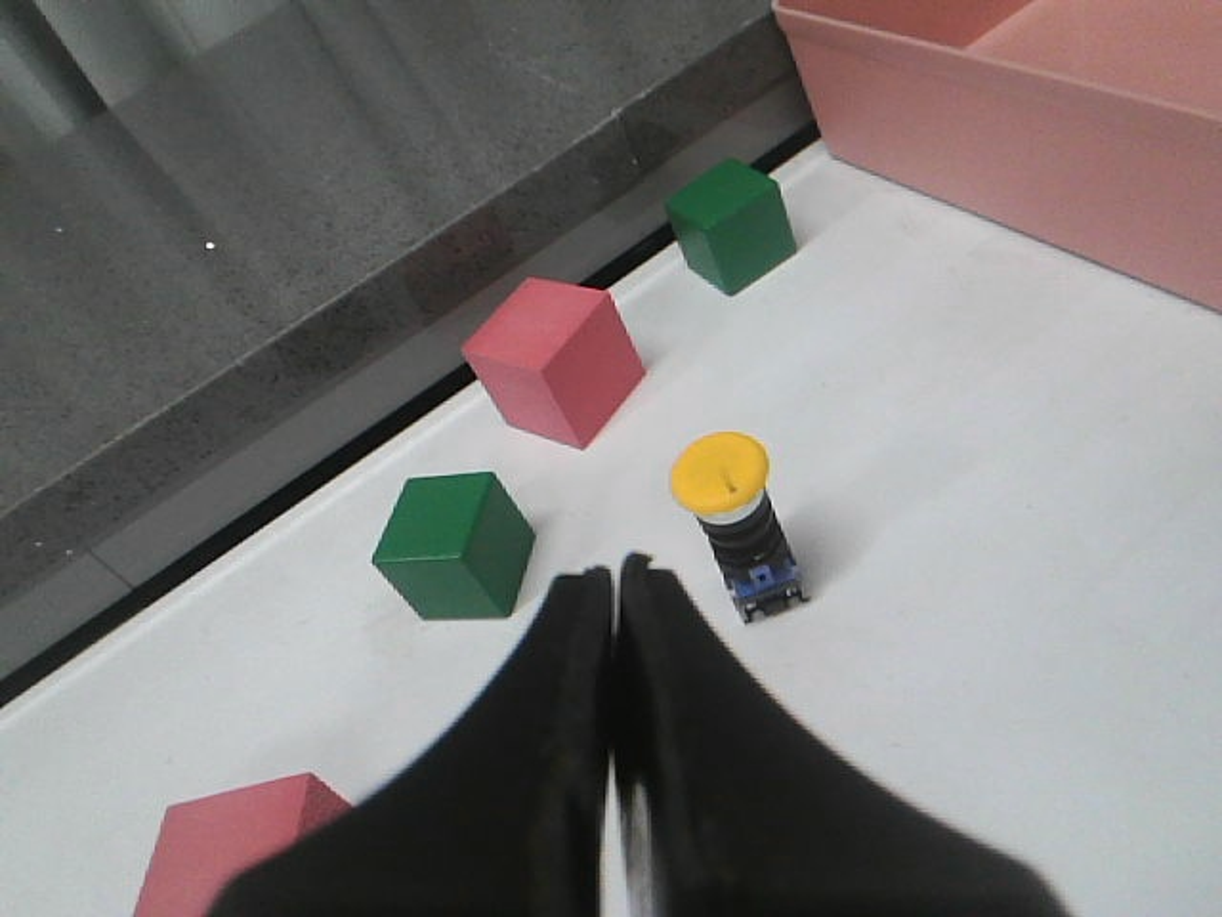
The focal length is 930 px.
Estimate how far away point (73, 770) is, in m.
0.463
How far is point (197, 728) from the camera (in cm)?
45.2
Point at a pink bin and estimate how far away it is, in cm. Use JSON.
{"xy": [1062, 119], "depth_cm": 39.4}
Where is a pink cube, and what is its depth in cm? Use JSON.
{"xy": [554, 358], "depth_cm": 45.6}
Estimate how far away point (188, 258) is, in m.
0.611
